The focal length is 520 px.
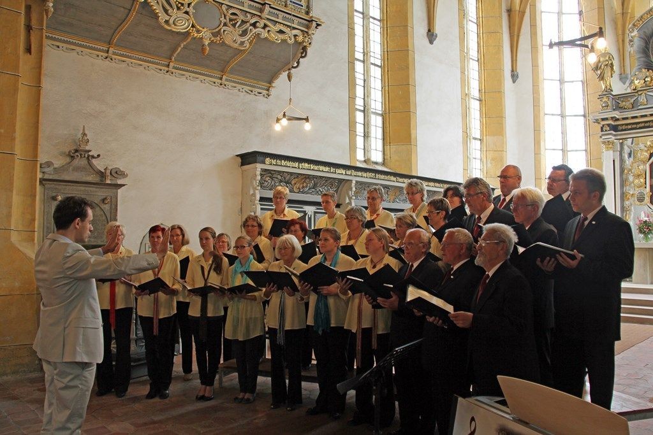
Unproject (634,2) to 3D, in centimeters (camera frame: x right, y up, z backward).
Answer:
(953, 664, -1600)

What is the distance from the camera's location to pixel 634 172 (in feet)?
37.9

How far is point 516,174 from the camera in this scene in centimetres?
448

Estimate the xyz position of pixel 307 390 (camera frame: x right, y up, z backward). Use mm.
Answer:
(-182, -1620, -4852)

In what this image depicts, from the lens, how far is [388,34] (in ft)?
40.9

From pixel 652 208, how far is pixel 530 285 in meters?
9.85

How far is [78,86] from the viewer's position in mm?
7012

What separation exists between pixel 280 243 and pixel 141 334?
3.35 metres

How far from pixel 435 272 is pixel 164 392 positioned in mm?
2733

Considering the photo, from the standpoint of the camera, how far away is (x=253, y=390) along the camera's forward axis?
4.43 metres

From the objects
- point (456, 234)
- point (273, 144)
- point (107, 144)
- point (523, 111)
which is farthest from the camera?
point (523, 111)

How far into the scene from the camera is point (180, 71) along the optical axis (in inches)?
318

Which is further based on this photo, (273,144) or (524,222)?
(273,144)

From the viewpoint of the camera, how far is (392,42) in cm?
1241

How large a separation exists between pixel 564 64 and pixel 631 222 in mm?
7759

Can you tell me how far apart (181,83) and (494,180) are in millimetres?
10079

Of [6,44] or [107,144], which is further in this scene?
[107,144]

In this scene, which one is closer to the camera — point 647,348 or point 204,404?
point 204,404

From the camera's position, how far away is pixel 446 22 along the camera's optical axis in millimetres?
13555

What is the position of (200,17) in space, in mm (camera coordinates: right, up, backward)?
(-1786, 2839, -7340)

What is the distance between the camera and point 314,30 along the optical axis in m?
8.27

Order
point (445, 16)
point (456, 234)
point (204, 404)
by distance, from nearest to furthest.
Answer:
point (456, 234)
point (204, 404)
point (445, 16)

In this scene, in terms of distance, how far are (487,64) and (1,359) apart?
14441mm
